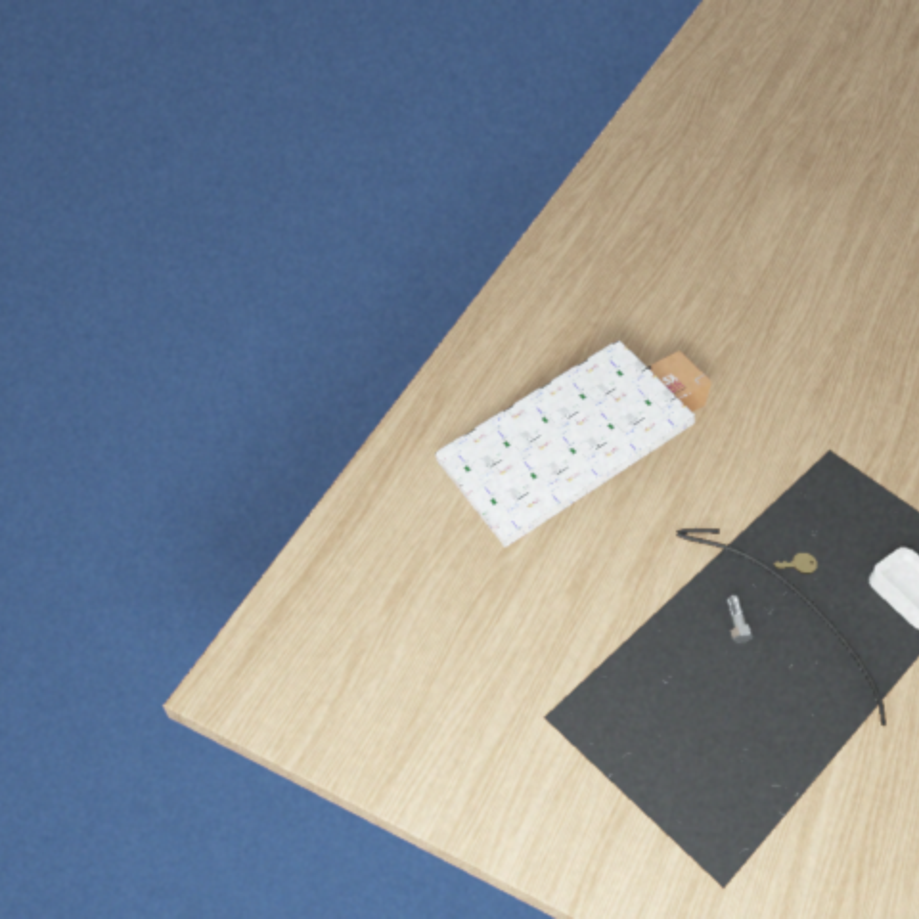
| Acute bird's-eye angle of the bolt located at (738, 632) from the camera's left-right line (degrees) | 86° |
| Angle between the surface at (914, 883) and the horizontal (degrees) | 0° |
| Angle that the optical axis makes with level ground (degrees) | 52° |
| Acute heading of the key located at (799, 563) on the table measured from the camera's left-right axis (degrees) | 21° |
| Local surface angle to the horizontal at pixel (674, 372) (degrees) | 0° |
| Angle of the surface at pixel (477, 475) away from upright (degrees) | 80° |
